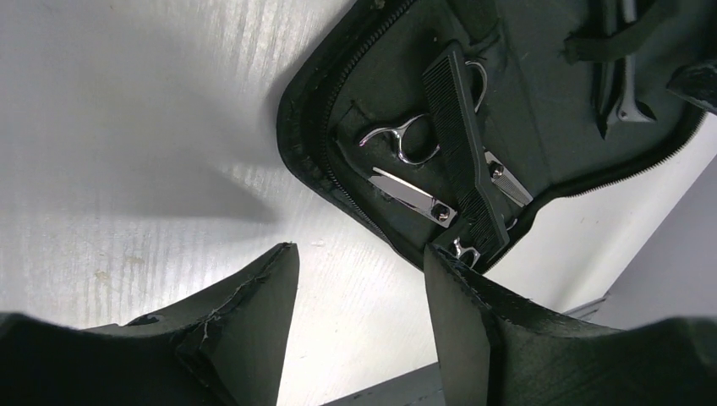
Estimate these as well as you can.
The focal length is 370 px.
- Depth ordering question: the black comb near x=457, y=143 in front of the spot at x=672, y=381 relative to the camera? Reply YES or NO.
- NO
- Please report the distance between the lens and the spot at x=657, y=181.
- 47.9 cm
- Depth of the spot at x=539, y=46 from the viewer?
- 16.6 cm
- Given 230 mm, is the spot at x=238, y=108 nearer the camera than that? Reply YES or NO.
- YES
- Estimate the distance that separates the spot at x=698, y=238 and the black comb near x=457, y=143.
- 71.9 cm
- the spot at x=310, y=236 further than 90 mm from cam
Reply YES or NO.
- YES
